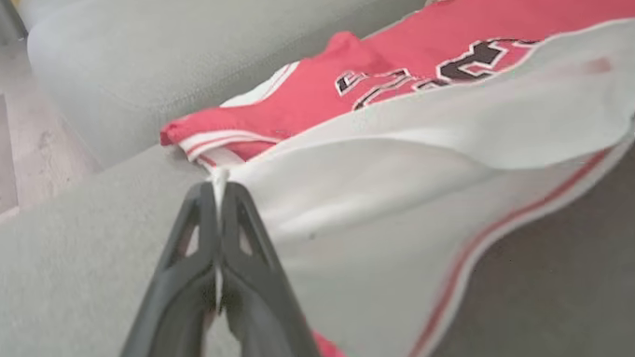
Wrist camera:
What is the depth value of the surface at (x=54, y=311)? Tell me briefly.
Close to 9.0 inches.
Please report the distance between the lens and the surface at (x=171, y=41). Answer in a sentence.
The camera is 26.4 inches from the surface at (x=171, y=41).
Please tell me the depth of the surface at (x=251, y=122) as seen from the camera. Answer in a sentence.
I'd say 13.1 inches.
What's the distance to the surface at (x=596, y=267) from the camera position? Tell me briefly.
Estimated at 8.2 inches.
What's the range from the camera to the surface at (x=534, y=17)? Tell me briefly.
Roughly 16.0 inches from the viewpoint.
Checking: how far is the surface at (x=33, y=157) from my camera right now? Tell me briefly.
Somewhere near 49.8 inches.
In this picture, how far from the camera is the surface at (x=246, y=61)? Answer in a sentence.
It's about 23.8 inches away.
How long would a straight line from the surface at (x=171, y=41) to the surface at (x=534, y=17) be? Tell me briefly.
Looks like 19.1 inches.
